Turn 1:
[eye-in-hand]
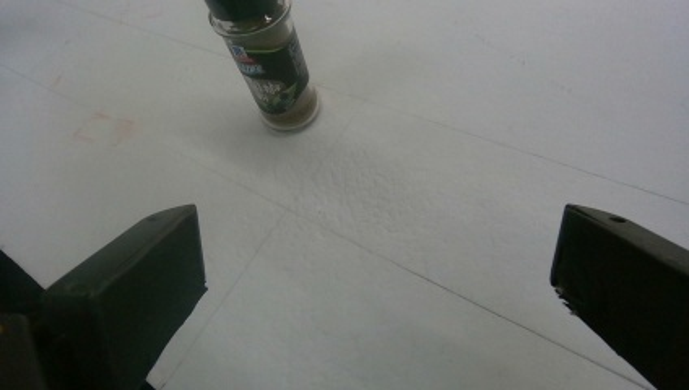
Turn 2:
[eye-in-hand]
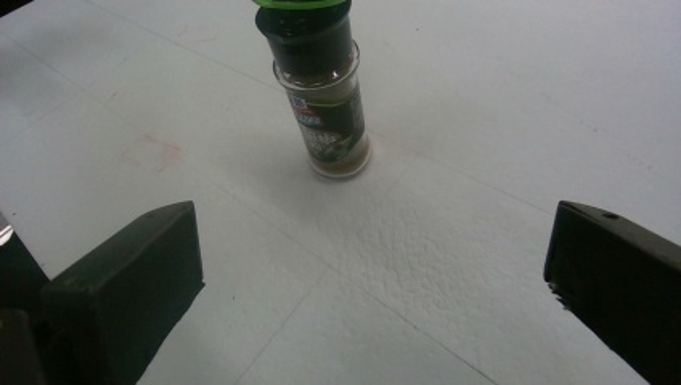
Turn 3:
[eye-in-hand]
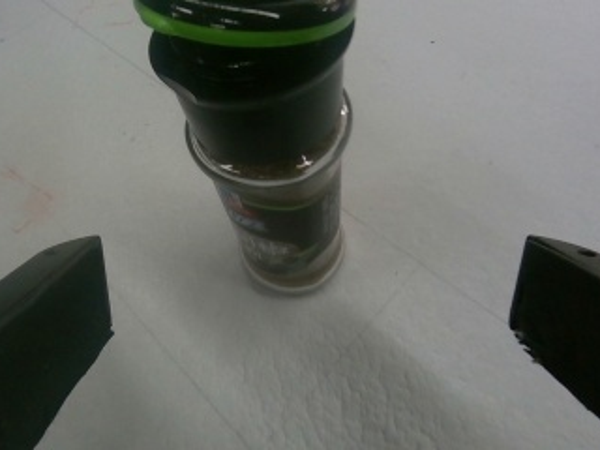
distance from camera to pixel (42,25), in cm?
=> From where the picture was taken, pixel (42,25) is about 27.0 centimetres away.
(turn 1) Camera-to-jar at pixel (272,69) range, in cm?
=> The distance from the camera to the jar at pixel (272,69) is 18.6 centimetres.
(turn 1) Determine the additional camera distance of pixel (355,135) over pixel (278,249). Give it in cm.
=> Behind pixel (278,249), at a greater camera distance, sits pixel (355,135), by 3.2 centimetres.
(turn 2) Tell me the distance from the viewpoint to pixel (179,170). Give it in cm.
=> In camera coordinates, pixel (179,170) has a depth of 25.1 centimetres.
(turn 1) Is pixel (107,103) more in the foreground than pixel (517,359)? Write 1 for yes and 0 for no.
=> 0
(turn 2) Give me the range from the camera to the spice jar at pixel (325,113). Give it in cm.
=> The camera sees the spice jar at pixel (325,113) at a depth of 17.2 centimetres.
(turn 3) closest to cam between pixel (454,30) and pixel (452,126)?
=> Of pixel (454,30) and pixel (452,126), the lower depth value goes to pixel (452,126).
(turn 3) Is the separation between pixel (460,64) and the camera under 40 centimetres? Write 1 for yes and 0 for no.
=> 1
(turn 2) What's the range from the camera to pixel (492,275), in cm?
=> The distance between the camera and pixel (492,275) comes out to 17.8 centimetres.
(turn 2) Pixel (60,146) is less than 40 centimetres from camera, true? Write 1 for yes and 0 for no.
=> 1
